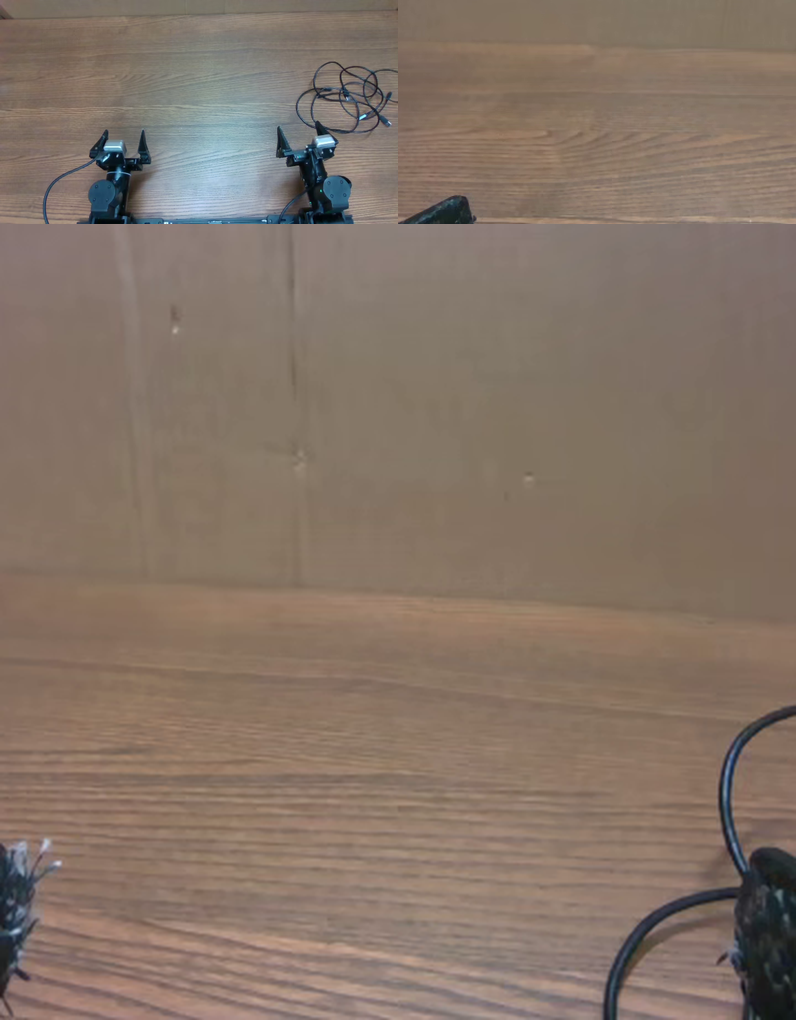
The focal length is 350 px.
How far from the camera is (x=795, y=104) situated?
441mm

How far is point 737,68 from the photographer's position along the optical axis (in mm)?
532

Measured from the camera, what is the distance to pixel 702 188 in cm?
32.6

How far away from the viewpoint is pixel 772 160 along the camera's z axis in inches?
13.83

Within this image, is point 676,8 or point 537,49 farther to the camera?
point 537,49

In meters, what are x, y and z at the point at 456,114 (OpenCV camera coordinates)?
(-0.167, 0.002, 0.451)

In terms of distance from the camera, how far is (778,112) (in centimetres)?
42.6

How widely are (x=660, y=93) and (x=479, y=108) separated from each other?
23.3 cm

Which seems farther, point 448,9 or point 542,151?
point 448,9

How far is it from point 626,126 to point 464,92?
231 millimetres

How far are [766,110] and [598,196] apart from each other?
255mm

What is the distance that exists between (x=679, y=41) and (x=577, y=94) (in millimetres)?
233

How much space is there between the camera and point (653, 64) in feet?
1.82

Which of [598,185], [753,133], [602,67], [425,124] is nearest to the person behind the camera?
[598,185]

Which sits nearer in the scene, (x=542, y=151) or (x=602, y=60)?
(x=542, y=151)

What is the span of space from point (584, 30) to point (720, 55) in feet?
0.79

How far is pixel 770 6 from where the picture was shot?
552 millimetres

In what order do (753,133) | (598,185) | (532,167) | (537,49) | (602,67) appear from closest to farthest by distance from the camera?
(598,185), (532,167), (753,133), (602,67), (537,49)

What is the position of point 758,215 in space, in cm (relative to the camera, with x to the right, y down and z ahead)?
(14.3, 9.2, 29.5)

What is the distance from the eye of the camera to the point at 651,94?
0.48m

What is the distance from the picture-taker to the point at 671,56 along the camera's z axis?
1.896 feet

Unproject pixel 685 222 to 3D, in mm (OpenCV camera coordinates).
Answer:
(76, 94, 296)

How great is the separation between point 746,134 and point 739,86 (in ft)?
0.39
